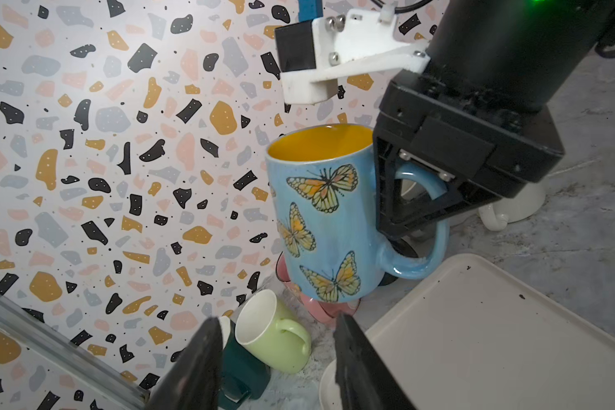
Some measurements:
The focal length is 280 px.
Robot self-check: advance 0.09 metres in gripper direction; still short of the light green mug at pixel [269, 331]? -> yes
I'm teleoperating. How do I nudge the gripper in its own frame to get to the dark green mug at pixel [244, 372]? Report lengths in metres. Reply in plain English. -> 0.049 metres left, 0.347 metres down and 0.188 metres forward to reach the dark green mug at pixel [244, 372].
After a 0.15 metres push forward along its pointing axis, is the end effector still shy of the butterfly mug at pixel [340, 255]? -> no
Tell me if the tool tip is pointed at the butterfly mug at pixel [340, 255] with no more than 0.027 metres of miss. -> no
Right or left: which way to slide the gripper toward the light green mug at pixel [269, 331]? Tell me briefly. -> Left, that's it.
